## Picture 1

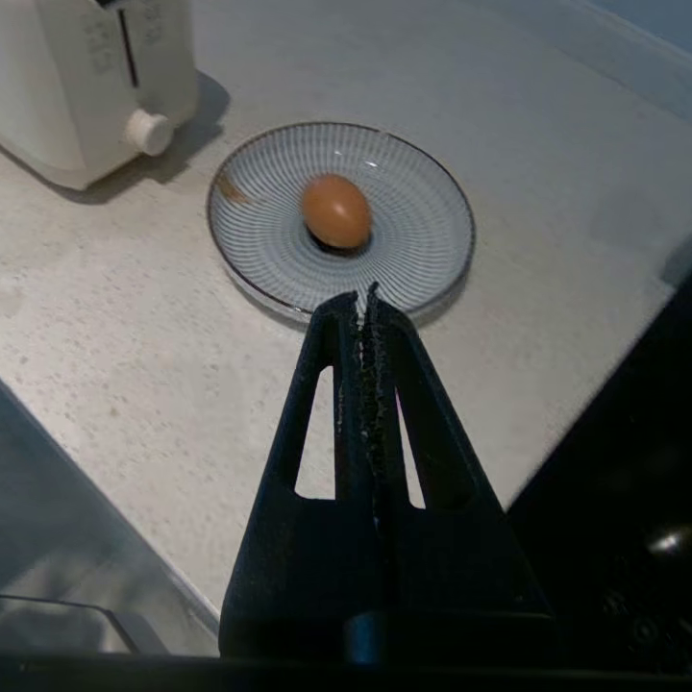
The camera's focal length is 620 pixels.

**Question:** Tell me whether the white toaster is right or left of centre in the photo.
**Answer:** left

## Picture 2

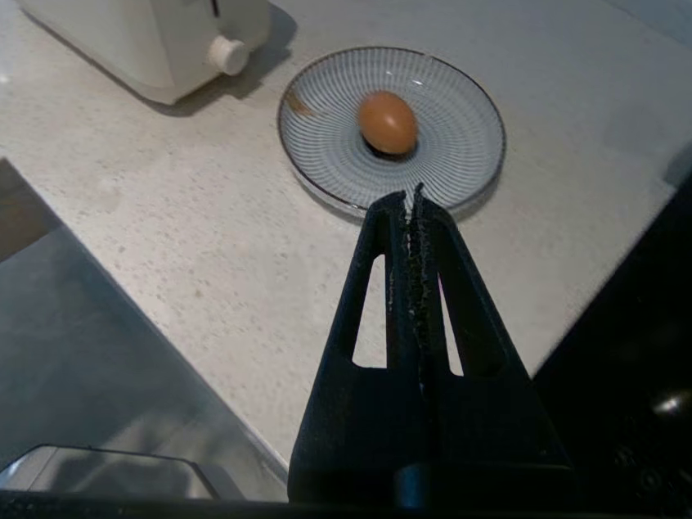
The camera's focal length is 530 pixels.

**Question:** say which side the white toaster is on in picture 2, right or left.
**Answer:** left

